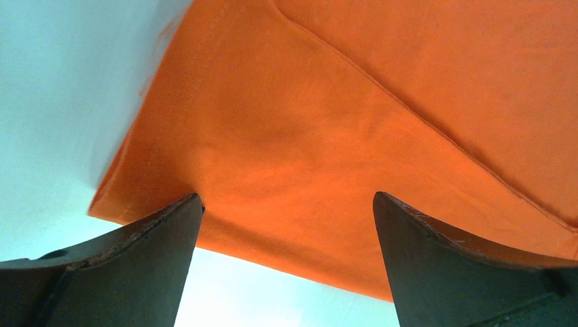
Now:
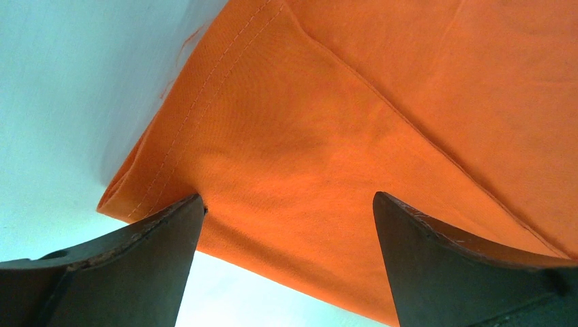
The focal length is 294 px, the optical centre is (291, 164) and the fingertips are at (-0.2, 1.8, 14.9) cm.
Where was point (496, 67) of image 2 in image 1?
[483, 35]
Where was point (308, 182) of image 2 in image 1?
[300, 168]
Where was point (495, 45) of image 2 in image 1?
[482, 11]
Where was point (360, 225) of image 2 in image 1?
[356, 207]
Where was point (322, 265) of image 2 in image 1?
[321, 250]
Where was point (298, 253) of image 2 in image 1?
[296, 240]
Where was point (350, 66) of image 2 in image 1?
[334, 47]
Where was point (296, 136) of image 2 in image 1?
[284, 123]
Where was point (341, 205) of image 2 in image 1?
[336, 188]
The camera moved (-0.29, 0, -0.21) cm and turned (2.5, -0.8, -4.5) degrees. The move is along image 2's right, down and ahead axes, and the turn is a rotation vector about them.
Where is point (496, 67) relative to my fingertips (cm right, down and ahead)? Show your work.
Same point in image 1: (483, 35)
Lens distortion: small
Corrected for the turn = (483, 35) rotated by (-2.5, 0.8, 4.5) degrees = (495, 64)
Shift in y = 64 - 67 = -3 px, too small to triangulate
Depth: about 19.3 cm
Right of the camera: about 13.7 cm
Down from the camera: about -6.5 cm
Offset = (right, down, depth) - fingertips = (13.7, -6.5, 19.3) - (-0.2, 1.8, 14.9) = (13.9, -8.3, 4.4) cm
Would the fingertips close on that exact spot? no
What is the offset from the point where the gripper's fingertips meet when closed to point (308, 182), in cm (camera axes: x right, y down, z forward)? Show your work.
Same point in image 1: (300, 168)
Lens distortion: small
Corrected for the turn = (300, 168) rotated by (-2.5, 0.8, 4.5) degrees = (303, 182)
Shift in x = 303 - 308 = -5 px, too small to triangulate
Depth: about 17.0 cm
Right of the camera = (x - centre x) * depth / focal length = (308 - 291) * 17.0 / 294 = 1.0 cm
Down from the camera = (y - centre y) * depth / focal length = (182 - 164) * 17.0 / 294 = 1.0 cm
Offset = (right, down, depth) - fingertips = (1.0, 1.0, 17.0) - (-0.2, 1.8, 14.9) = (1.2, -0.8, 2.1) cm
Would the fingertips close on that exact spot? no
